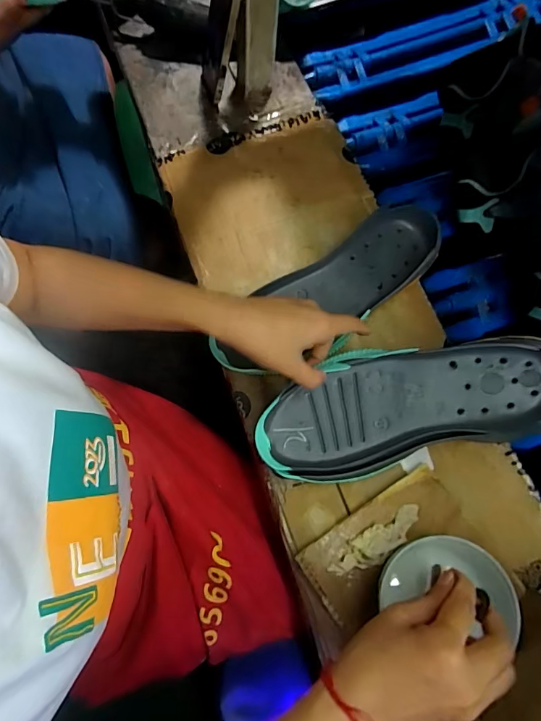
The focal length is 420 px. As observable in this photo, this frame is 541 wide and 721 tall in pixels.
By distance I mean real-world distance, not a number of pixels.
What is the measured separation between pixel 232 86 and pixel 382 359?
483mm

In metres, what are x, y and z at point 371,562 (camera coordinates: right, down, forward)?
(0.093, 0.196, 0.408)

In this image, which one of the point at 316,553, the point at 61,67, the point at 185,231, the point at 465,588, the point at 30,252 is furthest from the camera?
the point at 61,67

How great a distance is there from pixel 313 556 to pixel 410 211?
39.7 cm

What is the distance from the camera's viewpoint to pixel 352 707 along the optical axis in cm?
27.0

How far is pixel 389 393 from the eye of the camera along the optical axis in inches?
16.68

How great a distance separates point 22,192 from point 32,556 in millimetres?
652

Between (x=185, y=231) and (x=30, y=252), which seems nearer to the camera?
(x=30, y=252)

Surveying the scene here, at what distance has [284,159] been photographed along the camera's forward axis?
57.6cm

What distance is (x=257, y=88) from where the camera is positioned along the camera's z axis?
1.973 feet

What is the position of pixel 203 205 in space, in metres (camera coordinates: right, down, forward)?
(-0.091, -0.196, 0.543)

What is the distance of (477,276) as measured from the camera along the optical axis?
22.52 inches

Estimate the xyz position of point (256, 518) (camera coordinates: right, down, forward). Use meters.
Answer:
(-0.019, 0.185, 0.479)

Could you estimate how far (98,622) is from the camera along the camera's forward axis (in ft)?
0.817

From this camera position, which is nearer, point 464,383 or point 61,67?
point 464,383

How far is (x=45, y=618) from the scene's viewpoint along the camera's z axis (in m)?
0.214

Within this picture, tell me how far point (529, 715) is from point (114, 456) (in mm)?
339

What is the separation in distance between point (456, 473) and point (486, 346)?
0.483 ft

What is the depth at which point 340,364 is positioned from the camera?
41.1 cm

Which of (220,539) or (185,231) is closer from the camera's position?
(220,539)

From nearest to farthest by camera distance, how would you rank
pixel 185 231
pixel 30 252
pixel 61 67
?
pixel 30 252
pixel 185 231
pixel 61 67

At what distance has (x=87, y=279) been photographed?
35.7 cm

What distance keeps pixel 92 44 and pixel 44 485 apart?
103.5 centimetres
